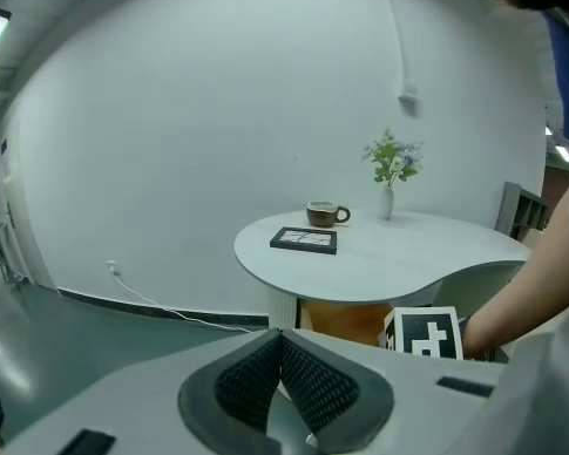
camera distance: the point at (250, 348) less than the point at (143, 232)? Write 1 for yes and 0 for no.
1
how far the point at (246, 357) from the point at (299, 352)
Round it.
Roughly 3 centimetres.
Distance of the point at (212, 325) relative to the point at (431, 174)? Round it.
Roughly 157 centimetres.
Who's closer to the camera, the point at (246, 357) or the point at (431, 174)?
The point at (246, 357).
